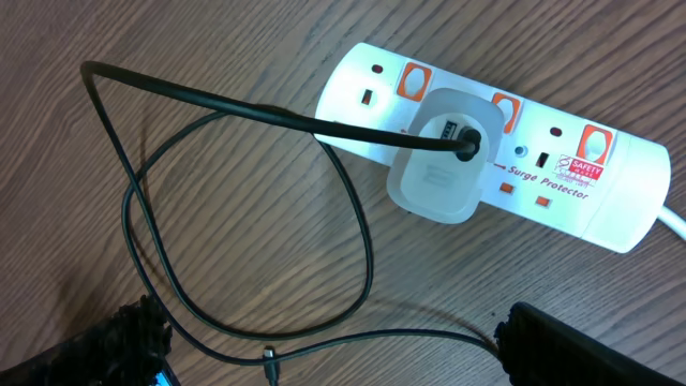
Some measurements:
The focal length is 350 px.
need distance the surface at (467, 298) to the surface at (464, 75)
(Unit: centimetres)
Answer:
15 cm.
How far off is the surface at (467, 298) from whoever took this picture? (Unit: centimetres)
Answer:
25 cm.
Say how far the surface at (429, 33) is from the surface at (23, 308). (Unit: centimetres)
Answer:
43 cm.
